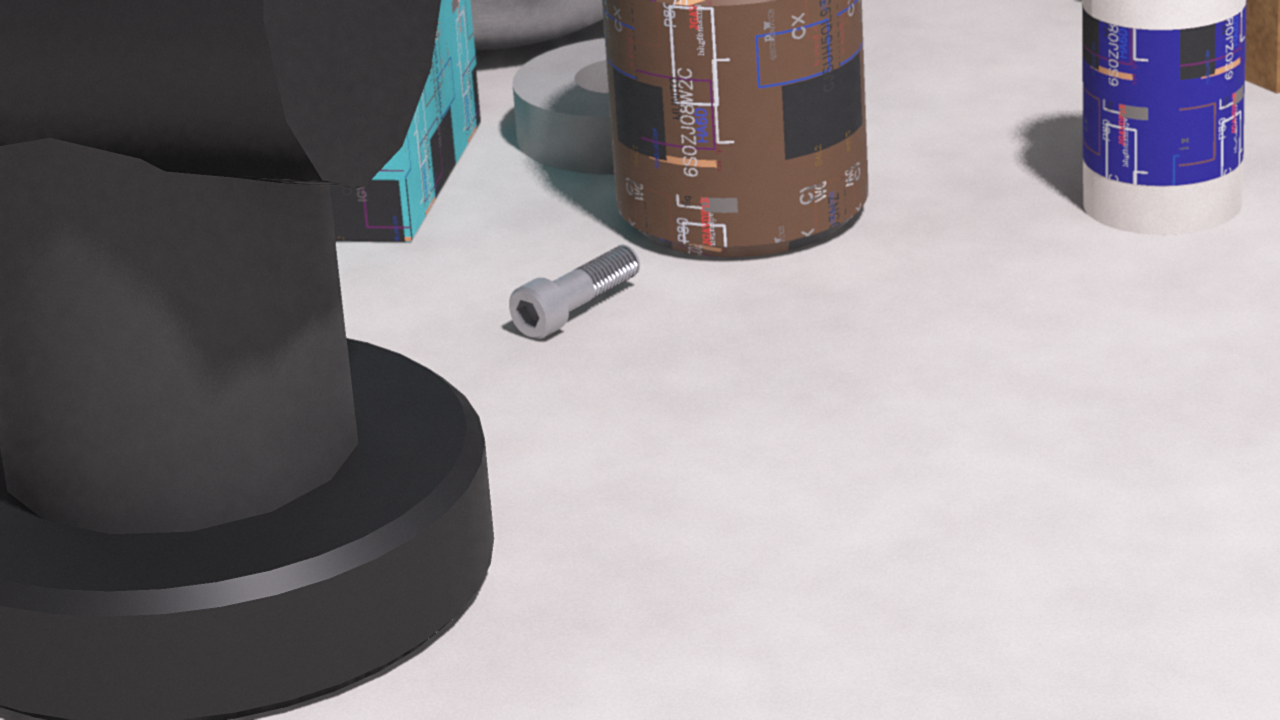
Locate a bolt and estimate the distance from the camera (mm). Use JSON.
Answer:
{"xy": [569, 291], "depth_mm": 916}

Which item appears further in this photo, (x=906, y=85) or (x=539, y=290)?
(x=906, y=85)

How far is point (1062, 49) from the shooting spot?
1.09m

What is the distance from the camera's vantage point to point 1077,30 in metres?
1.11

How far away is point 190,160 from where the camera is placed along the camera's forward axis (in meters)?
0.71

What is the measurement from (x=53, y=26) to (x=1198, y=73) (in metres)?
0.37

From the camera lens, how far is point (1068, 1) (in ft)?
3.72

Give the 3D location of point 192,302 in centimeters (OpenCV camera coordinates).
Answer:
(-9.8, -1.3, 72.9)

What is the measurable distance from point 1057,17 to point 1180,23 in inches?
7.77

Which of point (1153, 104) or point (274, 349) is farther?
point (1153, 104)

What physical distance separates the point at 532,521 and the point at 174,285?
0.433 feet

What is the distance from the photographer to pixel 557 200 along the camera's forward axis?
100.3cm

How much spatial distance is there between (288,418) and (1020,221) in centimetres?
29.1

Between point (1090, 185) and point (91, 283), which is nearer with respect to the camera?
point (91, 283)

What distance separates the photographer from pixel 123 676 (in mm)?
732

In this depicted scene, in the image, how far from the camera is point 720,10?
91.8 cm

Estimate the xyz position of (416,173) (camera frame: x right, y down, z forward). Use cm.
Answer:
(-6.6, -5.5, 98.4)

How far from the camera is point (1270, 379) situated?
2.832 ft
